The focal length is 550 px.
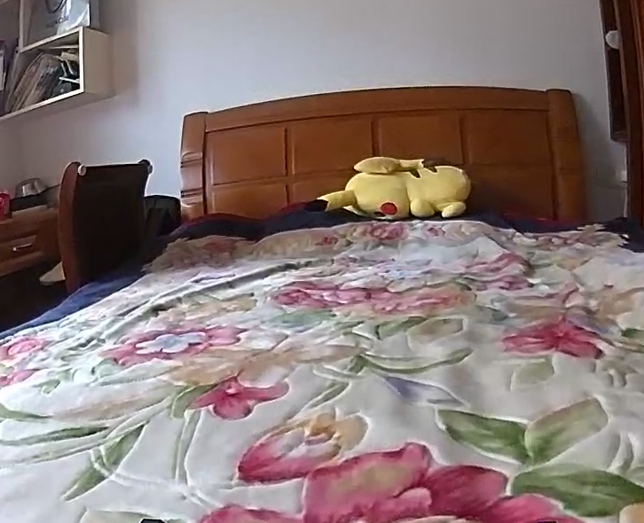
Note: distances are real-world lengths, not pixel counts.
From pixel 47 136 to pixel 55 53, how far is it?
1.353ft

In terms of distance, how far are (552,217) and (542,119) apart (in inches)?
14.45

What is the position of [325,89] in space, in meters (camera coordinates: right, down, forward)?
(0.008, -0.666, 2.090)

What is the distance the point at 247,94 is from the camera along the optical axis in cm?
214.8

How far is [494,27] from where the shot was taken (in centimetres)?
193.3

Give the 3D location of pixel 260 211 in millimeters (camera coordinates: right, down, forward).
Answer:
(-226, -188, 2069)

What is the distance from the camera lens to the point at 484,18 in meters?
1.934

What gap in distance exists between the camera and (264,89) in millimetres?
2133

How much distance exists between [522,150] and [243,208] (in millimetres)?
1028

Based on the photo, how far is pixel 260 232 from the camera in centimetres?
183.4

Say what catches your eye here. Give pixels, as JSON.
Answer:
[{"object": "floral blanket", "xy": [354, 402]}]

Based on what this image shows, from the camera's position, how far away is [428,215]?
1.784 meters

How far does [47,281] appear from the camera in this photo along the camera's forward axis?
1830mm

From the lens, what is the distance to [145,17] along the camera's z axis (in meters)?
2.161

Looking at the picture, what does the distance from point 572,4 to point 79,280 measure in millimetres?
1964
